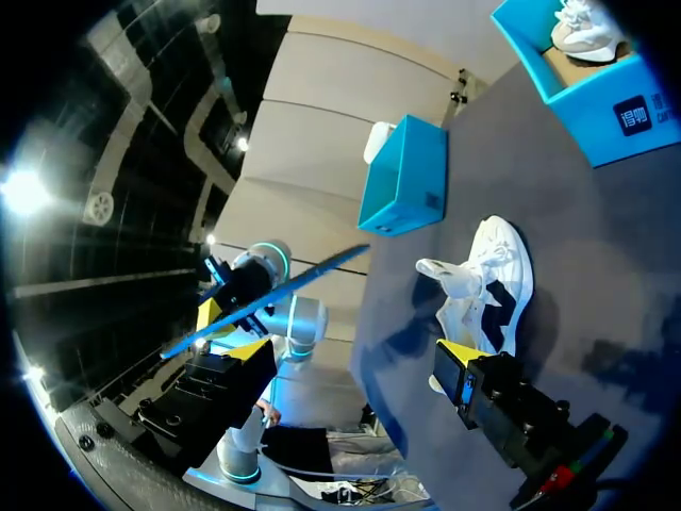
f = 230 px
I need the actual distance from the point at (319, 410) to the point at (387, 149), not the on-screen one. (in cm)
238.7 cm
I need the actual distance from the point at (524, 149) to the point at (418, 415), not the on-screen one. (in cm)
61.8 cm
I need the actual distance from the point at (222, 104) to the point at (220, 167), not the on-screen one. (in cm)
164.6 cm
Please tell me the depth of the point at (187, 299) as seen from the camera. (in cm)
457.4 cm
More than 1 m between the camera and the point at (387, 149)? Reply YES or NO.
NO
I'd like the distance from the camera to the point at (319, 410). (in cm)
198.1 cm
